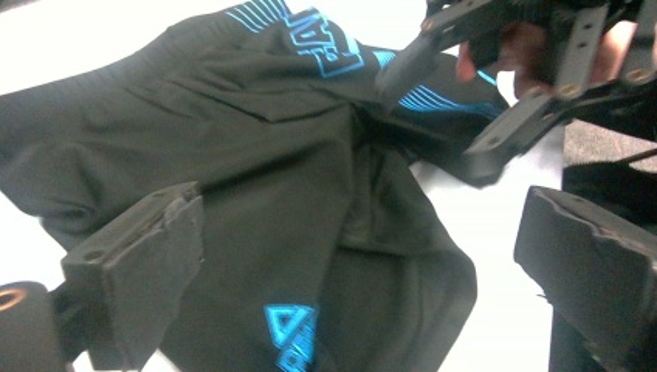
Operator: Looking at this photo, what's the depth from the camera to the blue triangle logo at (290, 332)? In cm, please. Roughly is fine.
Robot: 16 cm.
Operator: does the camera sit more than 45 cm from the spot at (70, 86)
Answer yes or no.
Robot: no
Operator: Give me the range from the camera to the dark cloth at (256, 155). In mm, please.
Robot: Maybe 232 mm.
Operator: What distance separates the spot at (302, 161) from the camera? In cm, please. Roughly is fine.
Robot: That's 23 cm.
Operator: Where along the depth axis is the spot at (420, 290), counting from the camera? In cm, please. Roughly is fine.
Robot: It's 20 cm away.
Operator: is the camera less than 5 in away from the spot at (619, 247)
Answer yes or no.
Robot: yes
